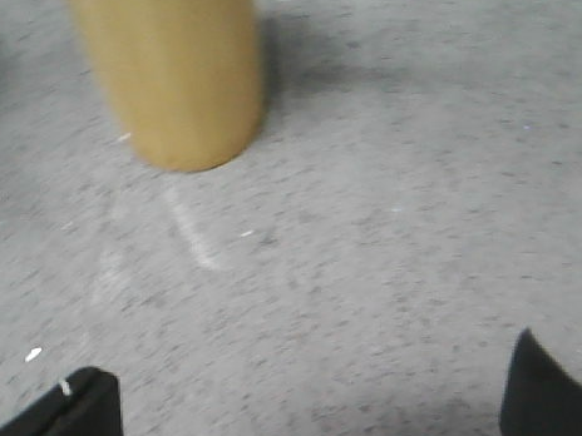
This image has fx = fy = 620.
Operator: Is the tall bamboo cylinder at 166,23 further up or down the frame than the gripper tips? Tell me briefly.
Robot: The tall bamboo cylinder at 166,23 is further up in the frame.
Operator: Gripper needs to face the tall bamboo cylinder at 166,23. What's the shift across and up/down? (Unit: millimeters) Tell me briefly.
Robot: 54 mm to the left and 64 mm up should do it.
